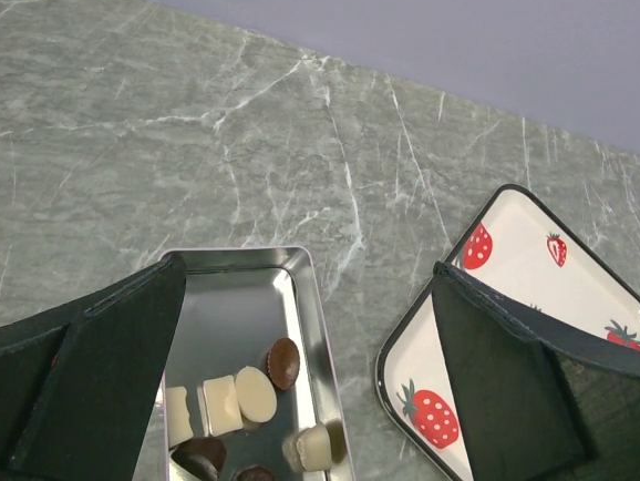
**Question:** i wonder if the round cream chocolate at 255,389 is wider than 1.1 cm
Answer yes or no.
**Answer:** yes

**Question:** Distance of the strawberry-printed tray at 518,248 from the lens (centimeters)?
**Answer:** 51.4

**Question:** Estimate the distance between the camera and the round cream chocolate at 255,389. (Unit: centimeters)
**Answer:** 30.8

